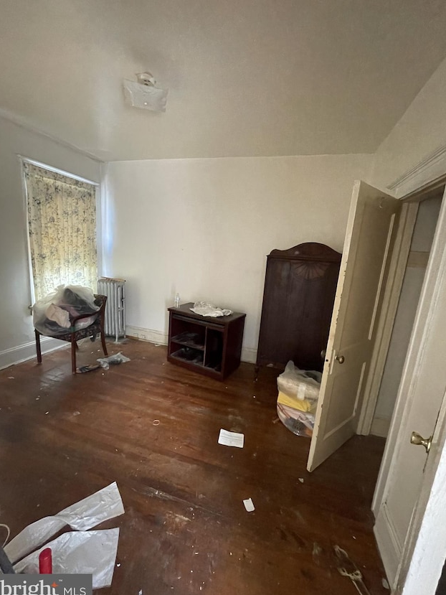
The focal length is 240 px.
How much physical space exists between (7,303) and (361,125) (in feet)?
12.9

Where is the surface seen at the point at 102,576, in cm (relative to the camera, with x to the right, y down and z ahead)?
(-53, 122, 104)

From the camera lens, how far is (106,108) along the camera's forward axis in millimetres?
2159

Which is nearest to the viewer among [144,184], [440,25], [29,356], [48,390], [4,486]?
[440,25]

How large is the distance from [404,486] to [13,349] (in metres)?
3.66

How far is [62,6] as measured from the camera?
4.06 feet

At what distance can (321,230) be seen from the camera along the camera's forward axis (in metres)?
2.82

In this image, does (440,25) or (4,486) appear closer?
(440,25)

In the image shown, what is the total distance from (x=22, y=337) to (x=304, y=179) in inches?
149

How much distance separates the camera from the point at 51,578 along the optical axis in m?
0.77

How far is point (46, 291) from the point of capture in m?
3.05

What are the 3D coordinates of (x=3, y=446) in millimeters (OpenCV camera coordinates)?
(-1548, 1051, 1678)

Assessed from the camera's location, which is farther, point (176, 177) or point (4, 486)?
point (176, 177)

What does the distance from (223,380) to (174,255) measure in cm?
184

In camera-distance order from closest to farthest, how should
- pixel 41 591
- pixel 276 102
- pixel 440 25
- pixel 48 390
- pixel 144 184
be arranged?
pixel 41 591 < pixel 440 25 < pixel 276 102 < pixel 48 390 < pixel 144 184

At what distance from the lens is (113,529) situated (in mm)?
1220

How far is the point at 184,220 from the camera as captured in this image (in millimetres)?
3324

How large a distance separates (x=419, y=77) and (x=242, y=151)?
169cm

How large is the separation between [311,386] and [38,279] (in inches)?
130

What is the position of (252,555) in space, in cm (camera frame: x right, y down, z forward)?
(15, 127, 116)

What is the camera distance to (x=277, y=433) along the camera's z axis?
200 centimetres

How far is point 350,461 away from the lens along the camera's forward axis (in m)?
1.78

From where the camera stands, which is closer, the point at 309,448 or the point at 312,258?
the point at 309,448
